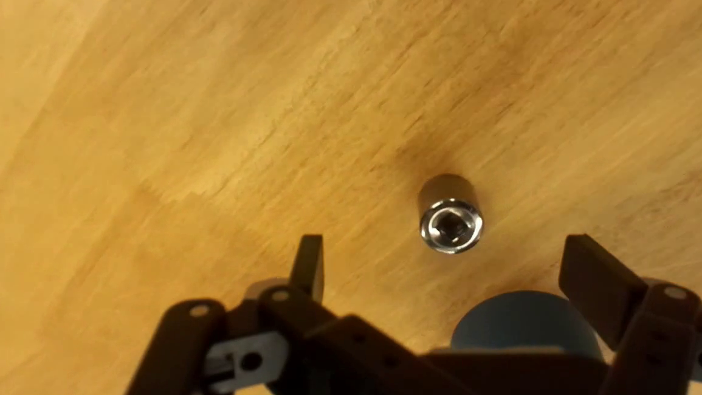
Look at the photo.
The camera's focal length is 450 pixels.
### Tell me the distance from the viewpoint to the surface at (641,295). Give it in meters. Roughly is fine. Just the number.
0.12

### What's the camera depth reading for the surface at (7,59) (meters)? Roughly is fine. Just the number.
0.21

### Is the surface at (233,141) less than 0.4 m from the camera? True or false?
true

